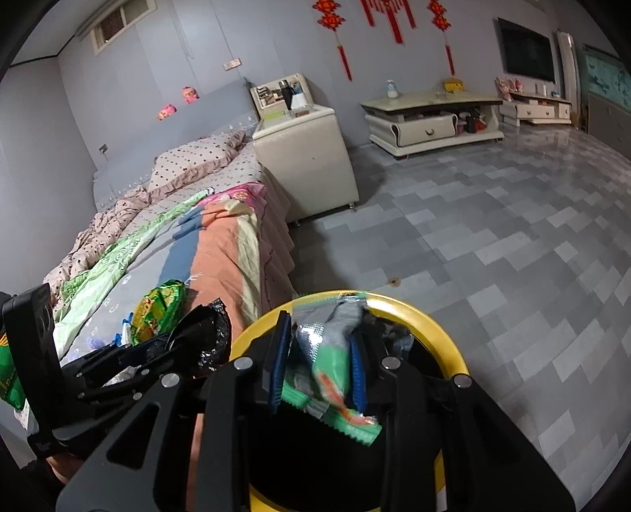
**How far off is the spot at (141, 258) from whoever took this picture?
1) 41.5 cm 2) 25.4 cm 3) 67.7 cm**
3)

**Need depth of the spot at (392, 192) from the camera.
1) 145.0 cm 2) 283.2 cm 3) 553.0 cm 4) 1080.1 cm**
1)

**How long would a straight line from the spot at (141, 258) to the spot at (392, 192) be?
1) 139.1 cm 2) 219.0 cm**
1)

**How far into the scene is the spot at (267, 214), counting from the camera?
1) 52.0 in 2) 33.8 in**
2)

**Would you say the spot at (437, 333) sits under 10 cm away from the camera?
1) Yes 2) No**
2)

